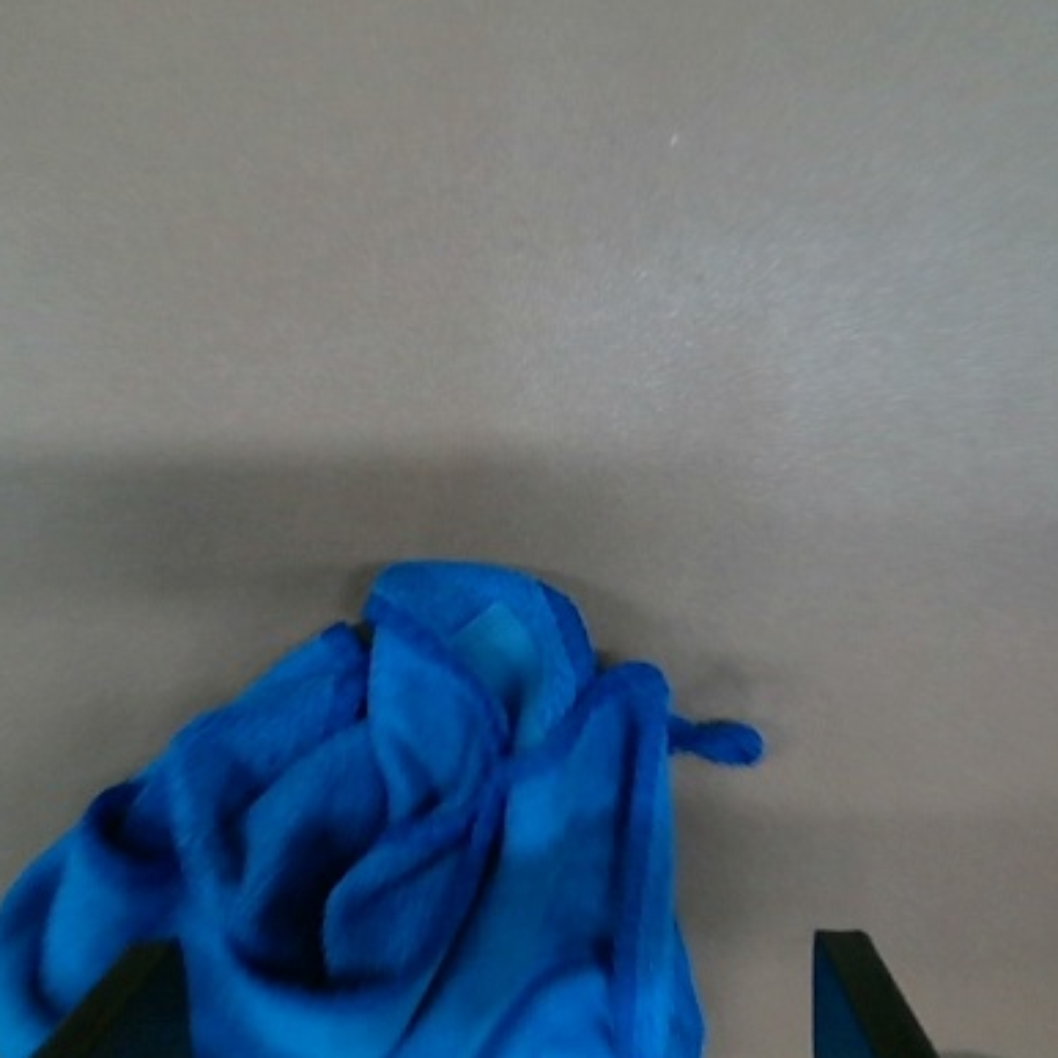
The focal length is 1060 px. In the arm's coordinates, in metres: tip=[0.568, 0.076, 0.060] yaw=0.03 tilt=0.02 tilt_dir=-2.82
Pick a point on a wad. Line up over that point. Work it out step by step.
Wad: at (376, 925)
Where the gripper would land: (506, 919)
Error right in the picture: about -0.021 m
Error up in the picture: about 0.000 m
Picture right, in the arm's axes = (cos(yaw), sin(yaw)) = (cos(0.03), sin(0.03)) = (1.000, 0.030)
Picture up, in the arm's axes = (-sin(yaw), cos(yaw)) = (-0.030, 1.000)
Move = error right * picture right + error up * picture up = -0.021 * (1.000, 0.030) + 0.000 * (-0.030, 1.000) = (-0.021, -0.001) m
Target = tip + move = (0.568, 0.076) + (-0.021, -0.001) = (0.547, 0.075) m
Distance to move = sqrt((-0.021)^2 + (-0.001)^2) = 0.021 m
Lined up already (within 0.02 m)? 0.021 >= 0.02, so no
